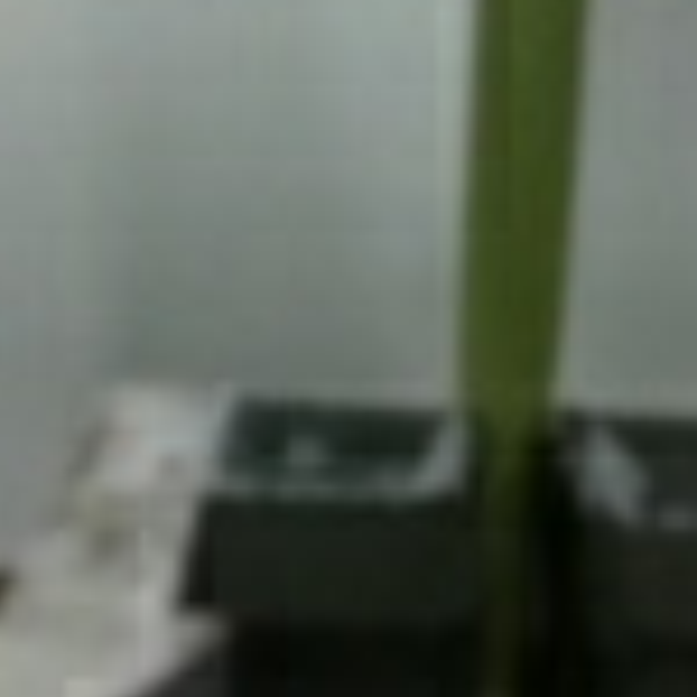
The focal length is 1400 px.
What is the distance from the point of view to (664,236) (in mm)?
229

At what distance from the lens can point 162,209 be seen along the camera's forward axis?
230mm

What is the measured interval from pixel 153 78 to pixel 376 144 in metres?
0.037

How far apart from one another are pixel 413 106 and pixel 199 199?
3.8cm

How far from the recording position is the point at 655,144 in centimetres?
22.6

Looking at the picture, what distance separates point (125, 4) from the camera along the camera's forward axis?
8.74 inches

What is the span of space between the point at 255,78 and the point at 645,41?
0.063 m

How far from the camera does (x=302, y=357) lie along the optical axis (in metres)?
0.237

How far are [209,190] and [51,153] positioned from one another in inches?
0.99

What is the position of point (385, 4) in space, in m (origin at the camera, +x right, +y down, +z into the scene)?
(0.006, -0.055, 0.223)

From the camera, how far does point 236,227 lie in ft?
0.758

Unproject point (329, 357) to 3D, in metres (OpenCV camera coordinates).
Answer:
(-0.003, 0.002, 0.237)

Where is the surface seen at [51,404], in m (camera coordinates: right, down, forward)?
(-0.049, 0.009, 0.236)

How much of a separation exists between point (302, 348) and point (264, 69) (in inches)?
1.82

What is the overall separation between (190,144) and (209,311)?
0.091ft

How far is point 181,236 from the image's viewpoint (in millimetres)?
231

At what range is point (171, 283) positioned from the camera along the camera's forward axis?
9.16 inches

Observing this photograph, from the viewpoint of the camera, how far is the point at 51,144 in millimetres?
227
